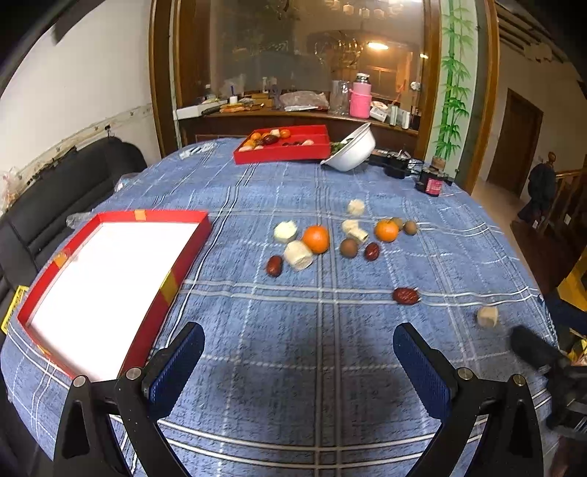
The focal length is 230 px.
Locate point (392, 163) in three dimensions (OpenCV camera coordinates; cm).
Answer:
(22.7, -22.5, 45.7)

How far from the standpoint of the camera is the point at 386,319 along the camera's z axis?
0.20 metres

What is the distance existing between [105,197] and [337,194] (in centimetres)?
119.8

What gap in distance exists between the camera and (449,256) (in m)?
0.27

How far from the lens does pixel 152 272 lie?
235 millimetres

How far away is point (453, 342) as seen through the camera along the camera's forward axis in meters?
0.18

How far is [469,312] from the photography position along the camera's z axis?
0.20 m

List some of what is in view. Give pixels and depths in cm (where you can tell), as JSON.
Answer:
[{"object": "black sofa", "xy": [55, 191]}, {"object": "tipped white bowl", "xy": [352, 149], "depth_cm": 39.8}, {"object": "empty red tray", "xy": [183, 257], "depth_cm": 23.2}]

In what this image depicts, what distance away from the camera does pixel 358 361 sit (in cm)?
17.2

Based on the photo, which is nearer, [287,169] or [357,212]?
[357,212]

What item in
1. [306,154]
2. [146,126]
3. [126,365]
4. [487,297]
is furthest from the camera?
[146,126]

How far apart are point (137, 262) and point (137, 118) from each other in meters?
1.52

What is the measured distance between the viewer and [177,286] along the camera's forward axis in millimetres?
221

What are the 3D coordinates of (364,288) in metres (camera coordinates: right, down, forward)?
(0.074, 0.030, 0.232)

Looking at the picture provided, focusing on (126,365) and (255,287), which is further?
(255,287)

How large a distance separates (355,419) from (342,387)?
2.9 centimetres

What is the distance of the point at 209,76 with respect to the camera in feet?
3.07

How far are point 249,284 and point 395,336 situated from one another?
164 millimetres
